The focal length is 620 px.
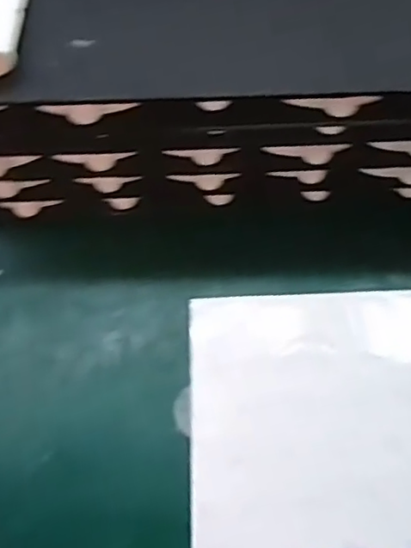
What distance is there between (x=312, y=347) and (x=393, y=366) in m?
0.045

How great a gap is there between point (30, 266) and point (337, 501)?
0.222 meters

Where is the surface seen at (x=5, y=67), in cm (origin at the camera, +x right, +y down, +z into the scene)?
(-9.0, -9.3, 27.2)

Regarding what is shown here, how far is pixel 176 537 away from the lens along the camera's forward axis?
0.331 metres

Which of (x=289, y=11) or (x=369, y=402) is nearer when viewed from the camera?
(x=289, y=11)

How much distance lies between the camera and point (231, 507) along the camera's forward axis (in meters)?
0.337

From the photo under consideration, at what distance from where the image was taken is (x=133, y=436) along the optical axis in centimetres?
35.0

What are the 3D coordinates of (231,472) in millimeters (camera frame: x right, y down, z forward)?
(14, 103, 343)

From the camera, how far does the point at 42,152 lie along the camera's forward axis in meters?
0.338

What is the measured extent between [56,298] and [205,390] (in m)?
0.107

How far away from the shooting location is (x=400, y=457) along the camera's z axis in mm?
335

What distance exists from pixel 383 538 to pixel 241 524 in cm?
7.1

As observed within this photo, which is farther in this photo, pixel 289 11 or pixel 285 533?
pixel 285 533

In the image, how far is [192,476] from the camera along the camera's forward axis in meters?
0.342

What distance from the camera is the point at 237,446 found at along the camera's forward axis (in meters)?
0.346

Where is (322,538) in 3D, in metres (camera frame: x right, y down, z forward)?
(0.059, 0.131, 0.330)

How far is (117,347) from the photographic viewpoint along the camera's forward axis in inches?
14.52

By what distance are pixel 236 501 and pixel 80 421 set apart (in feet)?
0.306

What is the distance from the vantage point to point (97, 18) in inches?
11.35

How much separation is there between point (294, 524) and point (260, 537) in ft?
0.061
